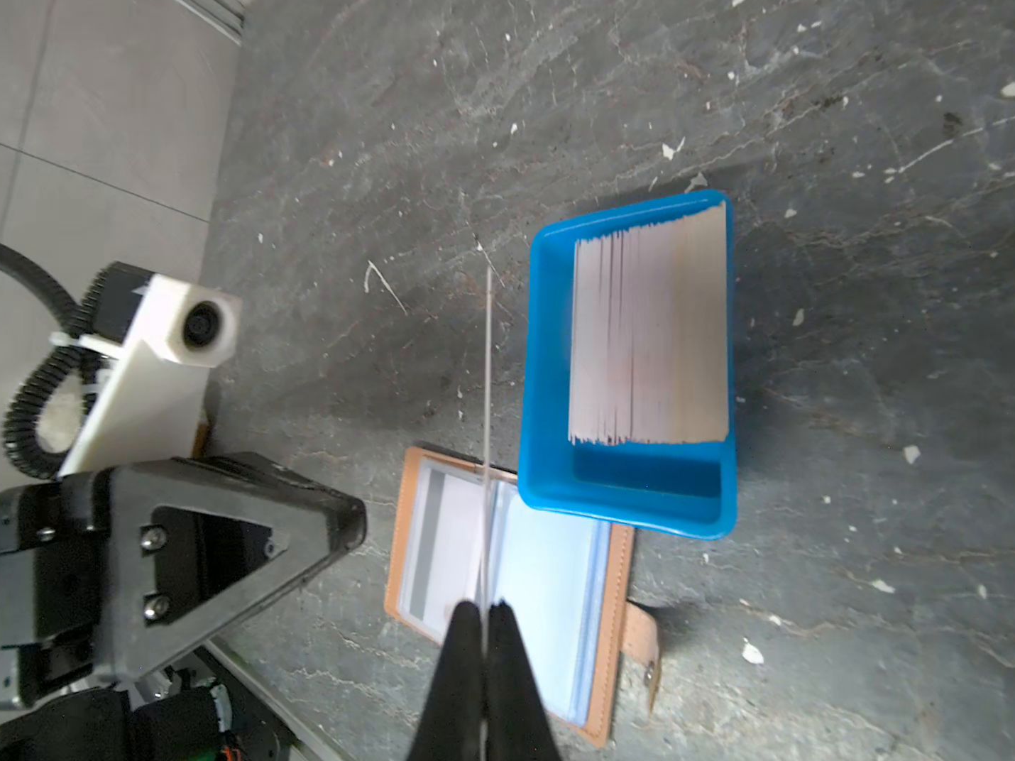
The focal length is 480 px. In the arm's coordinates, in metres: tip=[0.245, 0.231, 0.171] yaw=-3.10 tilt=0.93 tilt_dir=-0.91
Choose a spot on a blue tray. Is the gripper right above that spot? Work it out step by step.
Blue tray: pixel (657, 486)
Going straight down, the gripper lands at: (704, 546)
Offset right in the picture ≈ -0.018 m
Offset up in the picture ≈ 0.025 m
Picture right, in the arm's axes = (cos(yaw), sin(yaw)) = (cos(-3.10), sin(-3.10)) = (-0.999, -0.042)
Picture up, in the arm's axes = (-sin(yaw), cos(yaw)) = (0.042, -0.999)
Move = offset right · picture right + offset up · picture up = -0.018 · (-0.999, -0.042) + 0.025 · (0.042, -0.999) = (0.019, -0.024) m
Target = tip + move = (0.245, 0.231) + (0.019, -0.024) = (0.264, 0.207) m
Distance to move = √(0.019² + (-0.024)²) = 0.031 m
Lined up (within 0.02 m)? 0.031 ≥ 0.02, so no
